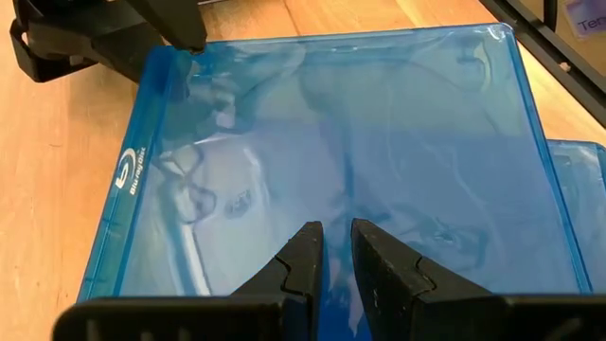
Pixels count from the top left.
### Which way, up or down in the wrist camera picture, should the jaws move so they point straight at the top blue case at 331,142? Reply in plain English.
It's up.

### how much further forward from the jaw tips to the top blue case at 331,142
Reply in plain English.
Approx. 4.8 cm.

